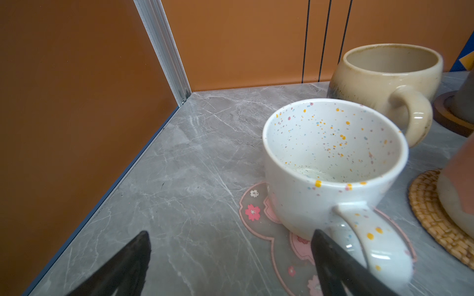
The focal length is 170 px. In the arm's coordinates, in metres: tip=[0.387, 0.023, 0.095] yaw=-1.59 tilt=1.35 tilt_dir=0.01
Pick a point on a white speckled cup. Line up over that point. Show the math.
White speckled cup: pixel (336, 148)
Going straight down, the gripper lands at: (247, 281)
Gap right in the image ≈ 0.101 m
Gap up in the image ≈ 0.084 m
Image right, in the arm's axes = (cos(yaw), sin(yaw)) = (cos(-1.59), sin(-1.59)) = (-0.019, -1.000)
Image up, in the arm's axes = (-sin(yaw), cos(yaw)) = (1.000, -0.019)
Move = gap right × image right + gap up × image up = 0.101 × (-0.019, -1.000) + 0.084 × (1.000, -0.019) = (0.082, -0.103) m
New position = tip + move = (0.387, 0.023) + (0.082, -0.103) = (0.469, -0.080) m
Length of the move = √(0.082² + (-0.103)²) = 0.132 m
Lined up before moving (within 0.02 m)? 0.132 ≥ 0.02, so no
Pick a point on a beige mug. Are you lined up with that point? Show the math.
Beige mug: pixel (387, 77)
Going straight down, the gripper lands at: (247, 281)
Gap right in the image ≈ 0.159 m
Gap up in the image ≈ 0.123 m
Image right, in the arm's axes = (cos(yaw), sin(yaw)) = (cos(-1.59), sin(-1.59)) = (-0.019, -1.000)
Image up, in the arm's axes = (-sin(yaw), cos(yaw)) = (1.000, -0.019)
Move = gap right × image right + gap up × image up = 0.159 × (-0.019, -1.000) + 0.123 × (1.000, -0.019) = (0.120, -0.161) m
New position = tip + move = (0.387, 0.023) + (0.120, -0.161) = (0.507, -0.138) m
Length of the move = √(0.120² + (-0.161)²) = 0.201 m
Lined up (within 0.02 m)? 0.201 ≥ 0.02, so no
